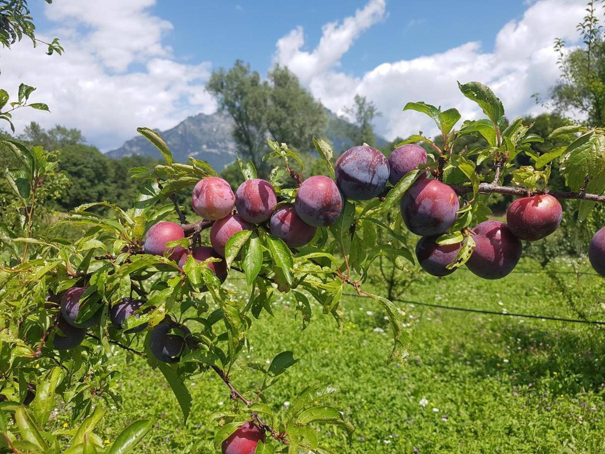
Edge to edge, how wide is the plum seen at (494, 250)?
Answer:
About 5.2cm
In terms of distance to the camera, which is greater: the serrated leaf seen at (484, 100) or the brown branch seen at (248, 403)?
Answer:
The brown branch
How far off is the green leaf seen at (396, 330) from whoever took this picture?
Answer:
About 40.9cm
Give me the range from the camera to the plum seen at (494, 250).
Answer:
About 40.7cm
